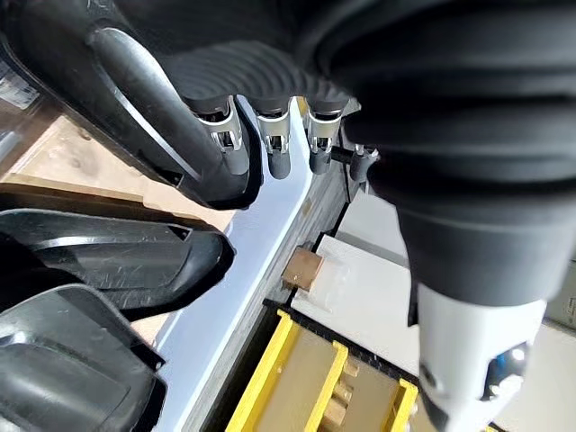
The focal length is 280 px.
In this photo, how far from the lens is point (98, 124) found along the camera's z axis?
0.242 metres

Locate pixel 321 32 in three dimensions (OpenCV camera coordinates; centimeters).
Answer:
(0.6, -4.3, 6.1)

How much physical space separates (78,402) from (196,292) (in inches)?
6.71

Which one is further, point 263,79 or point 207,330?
point 207,330

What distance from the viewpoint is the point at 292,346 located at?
1.488 meters

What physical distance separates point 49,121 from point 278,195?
1.057 feet

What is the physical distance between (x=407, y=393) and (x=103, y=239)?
1.358 m

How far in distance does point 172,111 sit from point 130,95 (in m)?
0.043

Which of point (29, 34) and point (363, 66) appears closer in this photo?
point (363, 66)

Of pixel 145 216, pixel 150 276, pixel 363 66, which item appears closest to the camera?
pixel 363 66

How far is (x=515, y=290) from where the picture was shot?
0.066 m

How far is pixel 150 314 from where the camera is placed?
0.356 metres

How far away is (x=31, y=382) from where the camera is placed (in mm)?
234

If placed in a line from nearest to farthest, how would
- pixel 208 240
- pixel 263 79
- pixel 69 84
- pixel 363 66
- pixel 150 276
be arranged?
pixel 363 66 → pixel 263 79 → pixel 69 84 → pixel 150 276 → pixel 208 240

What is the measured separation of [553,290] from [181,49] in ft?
0.385

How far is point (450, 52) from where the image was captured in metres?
0.051

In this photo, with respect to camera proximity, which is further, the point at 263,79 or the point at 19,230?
the point at 19,230

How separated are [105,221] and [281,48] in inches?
10.59

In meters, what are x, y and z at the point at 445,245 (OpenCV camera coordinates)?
(0.036, 0.003, 0.068)

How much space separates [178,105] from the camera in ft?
0.987

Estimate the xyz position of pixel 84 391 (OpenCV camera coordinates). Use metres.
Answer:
(-0.200, 0.152, 0.270)

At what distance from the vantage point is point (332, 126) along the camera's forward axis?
151 millimetres

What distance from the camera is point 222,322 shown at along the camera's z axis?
45.1 cm
